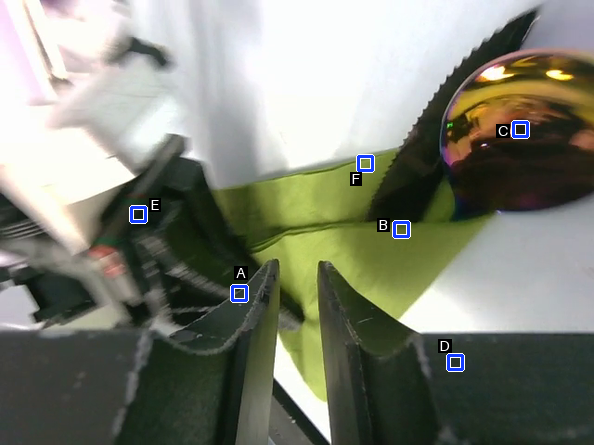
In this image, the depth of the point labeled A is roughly 11 cm.
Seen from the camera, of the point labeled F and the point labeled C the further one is the point labeled F.
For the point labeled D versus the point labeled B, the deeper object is the point labeled B.
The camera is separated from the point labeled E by 15 cm.
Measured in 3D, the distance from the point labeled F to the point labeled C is 6 cm.
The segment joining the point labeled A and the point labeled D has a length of 8 cm.
